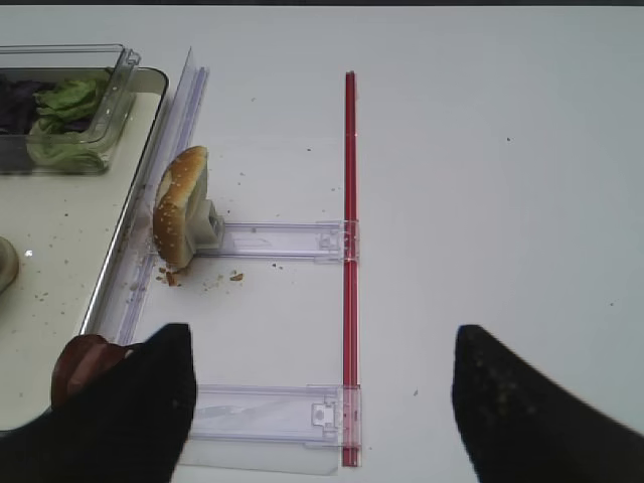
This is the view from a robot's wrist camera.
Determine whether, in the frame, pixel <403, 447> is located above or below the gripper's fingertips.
below
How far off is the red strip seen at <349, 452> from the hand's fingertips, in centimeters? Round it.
22 cm
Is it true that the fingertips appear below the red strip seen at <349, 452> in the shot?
no
